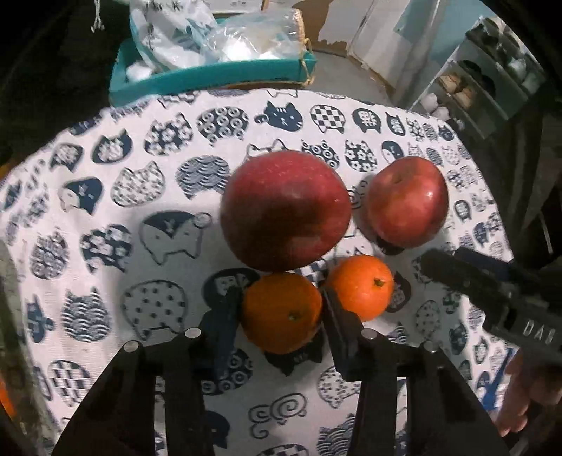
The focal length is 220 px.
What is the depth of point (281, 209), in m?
0.089
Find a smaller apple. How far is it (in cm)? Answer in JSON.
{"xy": [407, 202], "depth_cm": 12.3}
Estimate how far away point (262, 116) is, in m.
0.162
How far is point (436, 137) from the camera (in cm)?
24.7
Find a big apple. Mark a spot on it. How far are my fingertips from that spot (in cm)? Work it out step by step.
Where the fingertips would meet: at (279, 292), depth ~ 13.1 cm
Big apple: at (285, 210), depth ~ 8.9 cm
Forward = object depth - fingertip depth = 8.9 - 13.1 = -4.2 cm
Right of the fingertips ~ 0.3 cm
Down from the fingertips ~ -4.5 cm
Distance = sqrt(forward**2 + right**2 + down**2) = sqrt((-4.2)**2 + 0.3**2 + (-4.5)**2) = 6.2 cm
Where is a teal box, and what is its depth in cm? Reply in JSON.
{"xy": [211, 75], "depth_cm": 23.8}
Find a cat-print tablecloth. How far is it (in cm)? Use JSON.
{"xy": [105, 210], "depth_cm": 11.4}
